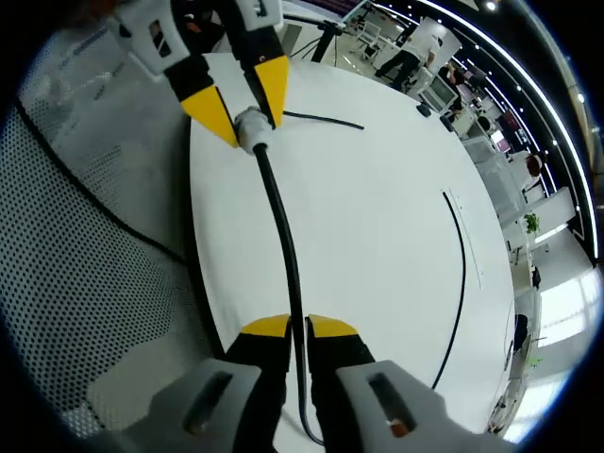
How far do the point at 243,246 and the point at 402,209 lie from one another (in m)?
0.256

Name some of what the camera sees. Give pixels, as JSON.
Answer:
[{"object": "thin black cable", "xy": [280, 227]}]

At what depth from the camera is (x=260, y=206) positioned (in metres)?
0.215

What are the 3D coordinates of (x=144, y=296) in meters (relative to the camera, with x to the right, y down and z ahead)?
(-0.119, 0.052, 0.110)

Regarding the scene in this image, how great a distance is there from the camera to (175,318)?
0.438ft

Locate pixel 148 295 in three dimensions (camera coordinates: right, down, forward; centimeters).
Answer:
(-11.9, 5.2, 11.4)

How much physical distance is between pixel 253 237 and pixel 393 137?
384mm

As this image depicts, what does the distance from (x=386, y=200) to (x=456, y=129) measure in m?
4.502

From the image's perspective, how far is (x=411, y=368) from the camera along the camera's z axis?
8.14 inches

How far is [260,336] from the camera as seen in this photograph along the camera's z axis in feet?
0.251

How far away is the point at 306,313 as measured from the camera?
19.1cm

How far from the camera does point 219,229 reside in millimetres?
190

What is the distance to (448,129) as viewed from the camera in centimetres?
68.5

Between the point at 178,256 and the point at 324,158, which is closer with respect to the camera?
the point at 178,256

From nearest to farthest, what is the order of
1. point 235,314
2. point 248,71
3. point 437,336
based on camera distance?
1. point 248,71
2. point 235,314
3. point 437,336

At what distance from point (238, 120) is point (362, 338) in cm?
24.6

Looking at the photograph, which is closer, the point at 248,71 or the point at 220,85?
the point at 248,71

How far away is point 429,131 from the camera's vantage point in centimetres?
53.1
